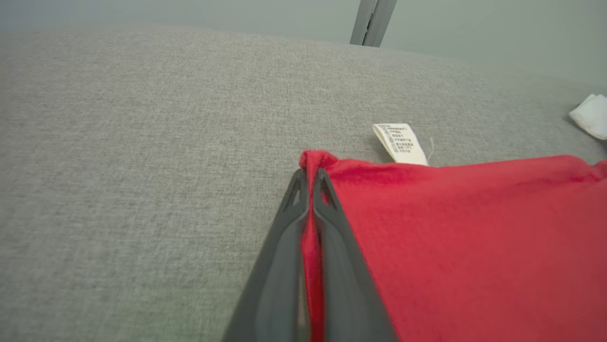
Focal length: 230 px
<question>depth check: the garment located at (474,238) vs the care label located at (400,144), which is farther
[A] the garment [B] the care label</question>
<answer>B</answer>
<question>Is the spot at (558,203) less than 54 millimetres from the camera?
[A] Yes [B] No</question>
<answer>B</answer>
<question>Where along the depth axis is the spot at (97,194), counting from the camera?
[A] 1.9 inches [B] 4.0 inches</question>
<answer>B</answer>
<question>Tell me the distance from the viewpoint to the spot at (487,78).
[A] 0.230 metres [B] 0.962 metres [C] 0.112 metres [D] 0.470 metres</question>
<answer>A</answer>
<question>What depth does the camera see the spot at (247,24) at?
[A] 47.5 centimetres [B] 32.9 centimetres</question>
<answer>A</answer>
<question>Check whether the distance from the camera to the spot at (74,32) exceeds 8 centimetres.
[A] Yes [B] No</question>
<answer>A</answer>
